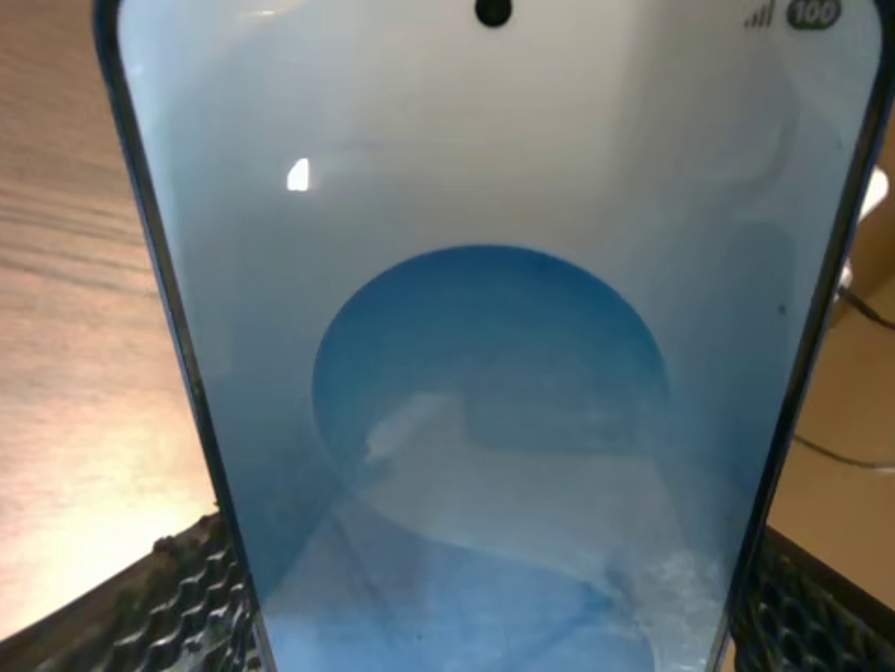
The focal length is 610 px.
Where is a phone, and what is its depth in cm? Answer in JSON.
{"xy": [498, 202], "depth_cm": 6.7}
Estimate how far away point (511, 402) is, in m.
0.078
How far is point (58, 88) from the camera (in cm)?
15.8
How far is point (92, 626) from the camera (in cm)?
6.2
